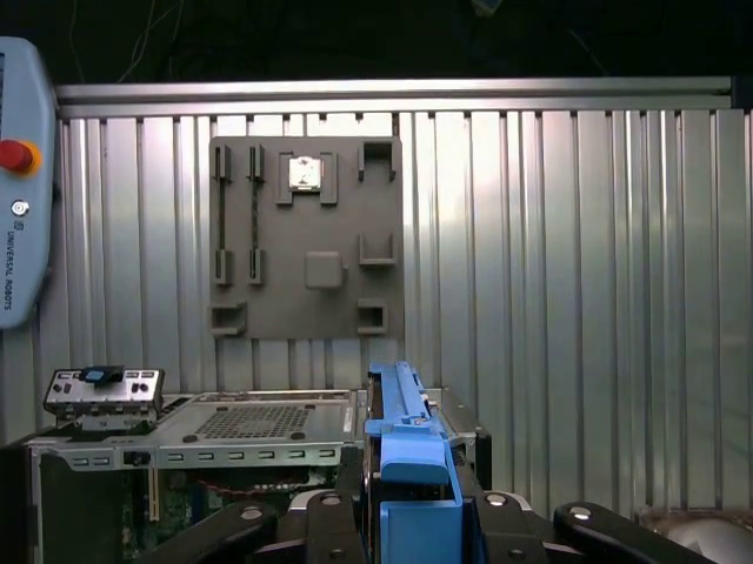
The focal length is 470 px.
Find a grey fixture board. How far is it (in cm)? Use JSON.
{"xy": [307, 210], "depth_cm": 49.8}
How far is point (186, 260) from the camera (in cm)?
50.3
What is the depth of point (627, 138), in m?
0.516
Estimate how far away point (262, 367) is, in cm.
50.6
